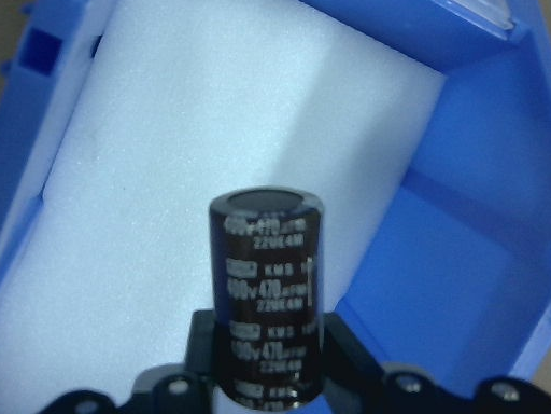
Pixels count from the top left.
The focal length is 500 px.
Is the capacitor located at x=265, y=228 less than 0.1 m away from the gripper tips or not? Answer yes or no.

Yes

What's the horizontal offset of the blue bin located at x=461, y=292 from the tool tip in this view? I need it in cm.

Right 9.8 cm

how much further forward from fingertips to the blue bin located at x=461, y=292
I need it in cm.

7.7 cm

